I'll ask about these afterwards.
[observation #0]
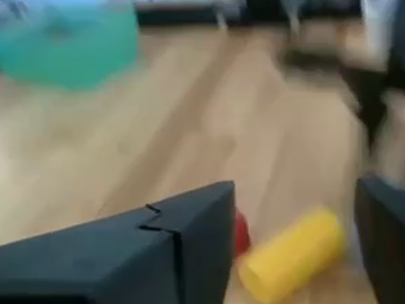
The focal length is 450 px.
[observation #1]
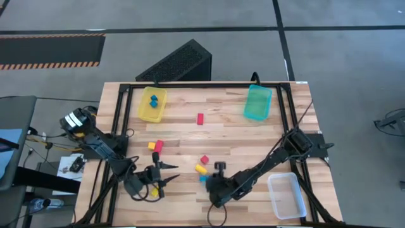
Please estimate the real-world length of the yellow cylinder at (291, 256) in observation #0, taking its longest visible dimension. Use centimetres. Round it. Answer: Approx. 7 centimeters.
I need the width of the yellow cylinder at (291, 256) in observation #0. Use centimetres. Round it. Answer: Approx. 3 centimeters.
